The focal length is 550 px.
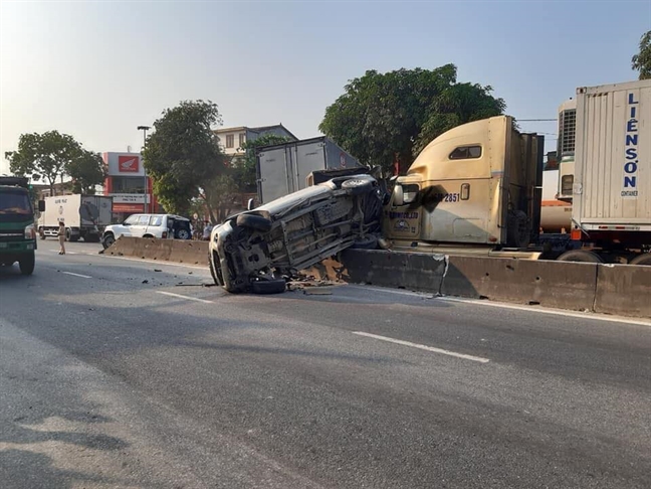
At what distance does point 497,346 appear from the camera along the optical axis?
6.42m

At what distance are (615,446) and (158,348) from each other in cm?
475

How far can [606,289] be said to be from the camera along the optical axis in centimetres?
847

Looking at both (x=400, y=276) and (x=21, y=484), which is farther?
(x=400, y=276)

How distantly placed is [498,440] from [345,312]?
4.96 m

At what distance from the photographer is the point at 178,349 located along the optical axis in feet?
20.9

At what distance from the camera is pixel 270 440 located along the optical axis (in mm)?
3873

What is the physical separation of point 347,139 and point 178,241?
496 inches

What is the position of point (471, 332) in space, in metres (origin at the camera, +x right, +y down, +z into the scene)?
(1.91, 1.15, 7.17)

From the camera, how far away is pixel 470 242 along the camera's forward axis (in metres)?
11.6

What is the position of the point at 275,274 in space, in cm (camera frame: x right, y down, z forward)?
(-100, 60, 1109)

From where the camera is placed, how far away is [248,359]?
5918 mm

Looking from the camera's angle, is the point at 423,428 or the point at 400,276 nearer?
the point at 423,428

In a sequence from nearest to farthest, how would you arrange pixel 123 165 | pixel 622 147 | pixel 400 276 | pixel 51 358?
1. pixel 51 358
2. pixel 622 147
3. pixel 400 276
4. pixel 123 165

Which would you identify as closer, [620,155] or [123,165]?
[620,155]

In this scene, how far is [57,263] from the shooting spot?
18297mm

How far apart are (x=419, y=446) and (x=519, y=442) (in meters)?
0.71

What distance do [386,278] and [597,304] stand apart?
428 centimetres

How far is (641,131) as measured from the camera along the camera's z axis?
9.44 metres

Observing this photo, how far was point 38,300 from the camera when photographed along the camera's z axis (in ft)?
33.4

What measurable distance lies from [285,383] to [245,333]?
2193mm

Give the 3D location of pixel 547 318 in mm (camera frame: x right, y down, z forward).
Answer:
(3247, 1082, 8047)

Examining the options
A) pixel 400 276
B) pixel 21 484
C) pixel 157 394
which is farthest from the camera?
pixel 400 276
